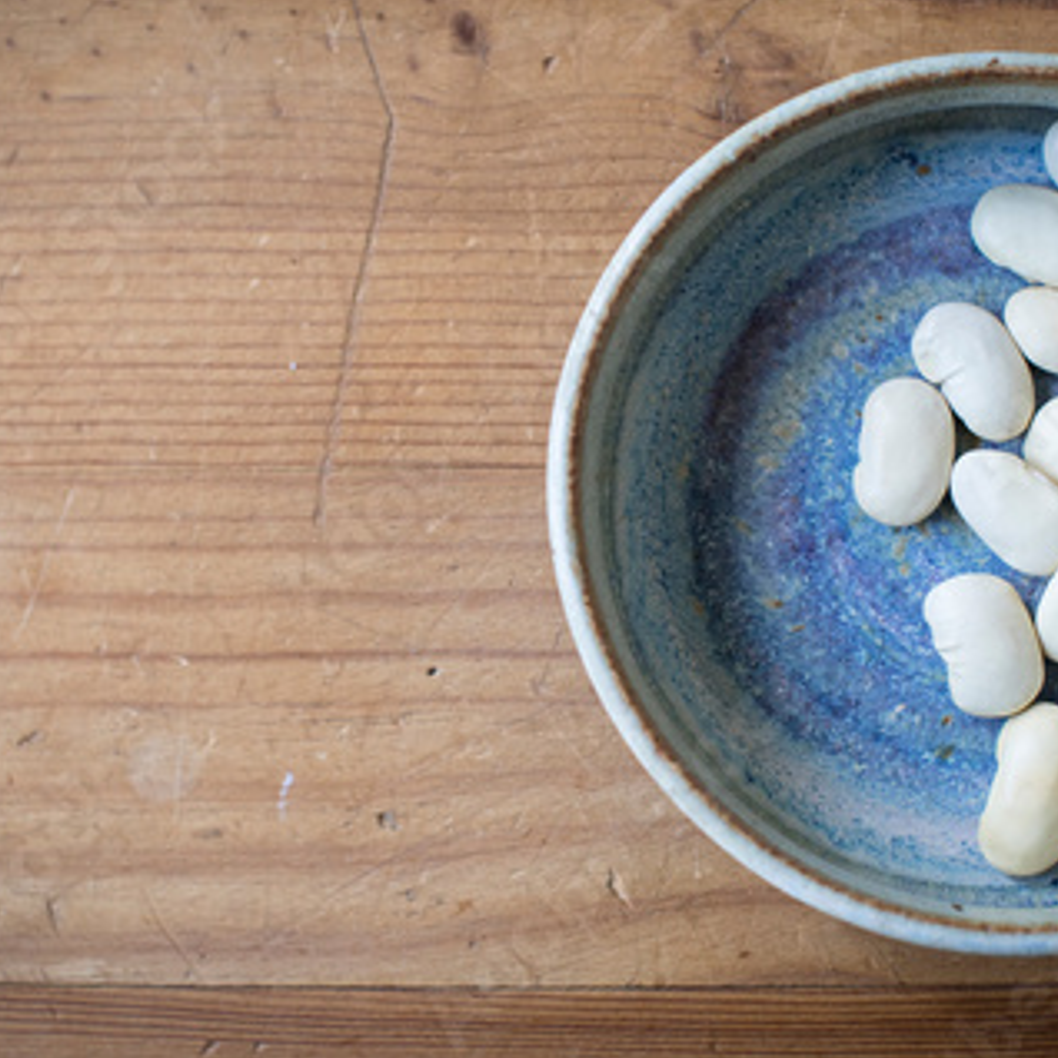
### What distance is the white bean at 1036,790 from the camera at?
A. 0.442 metres
B. 0.168 metres
C. 0.718 metres
D. 0.272 metres
D.

